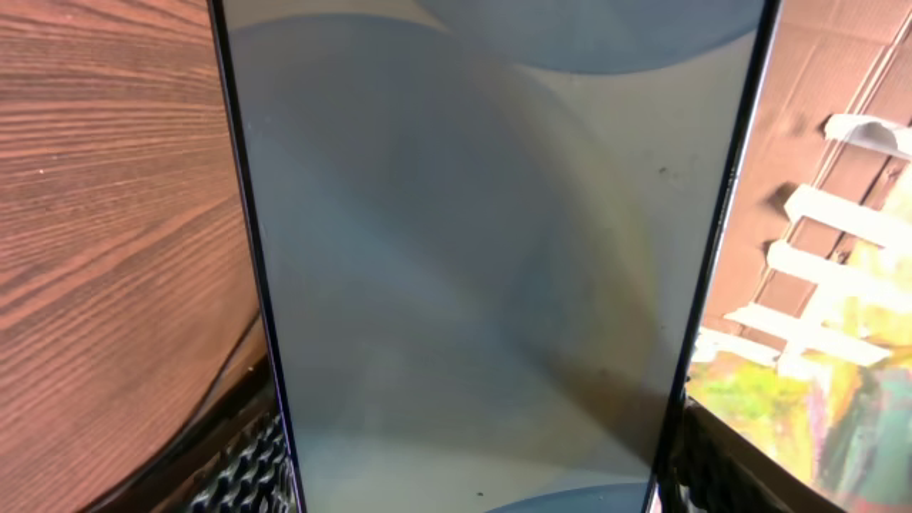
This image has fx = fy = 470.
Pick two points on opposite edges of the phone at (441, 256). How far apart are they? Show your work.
Actual size ≈ 7.5 cm
Opposite edges: (254, 256), (713, 256)
Size in the image = 713 - 254 = 459 px
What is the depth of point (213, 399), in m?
0.420
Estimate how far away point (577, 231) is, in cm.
7.5
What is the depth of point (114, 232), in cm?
26.5
